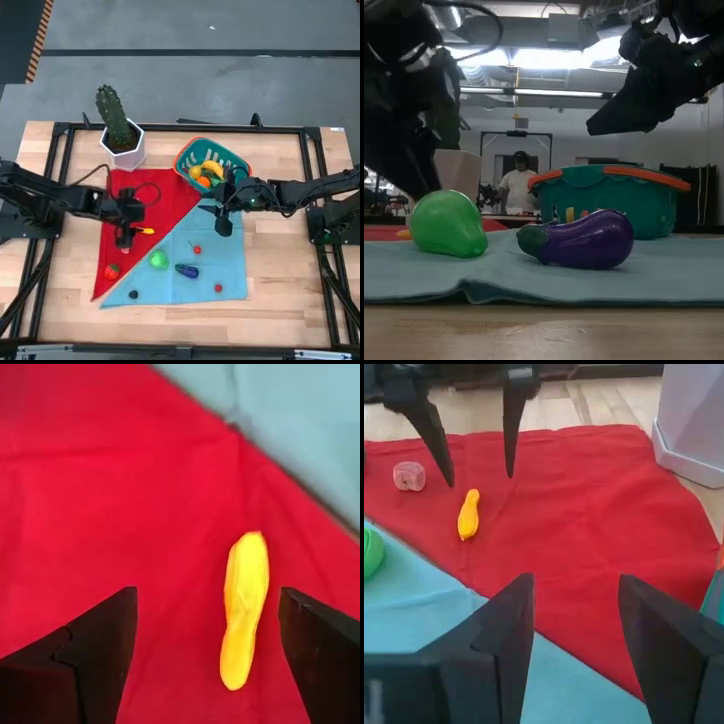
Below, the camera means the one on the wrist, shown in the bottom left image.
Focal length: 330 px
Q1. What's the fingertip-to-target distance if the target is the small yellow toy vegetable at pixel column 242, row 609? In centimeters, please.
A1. 3.0

